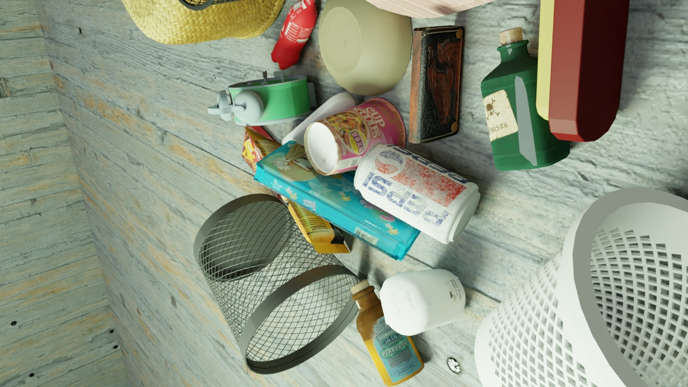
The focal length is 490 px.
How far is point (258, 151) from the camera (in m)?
0.916
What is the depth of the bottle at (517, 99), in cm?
47.9
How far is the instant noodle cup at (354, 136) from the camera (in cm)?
65.5
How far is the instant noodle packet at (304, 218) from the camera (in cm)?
77.3
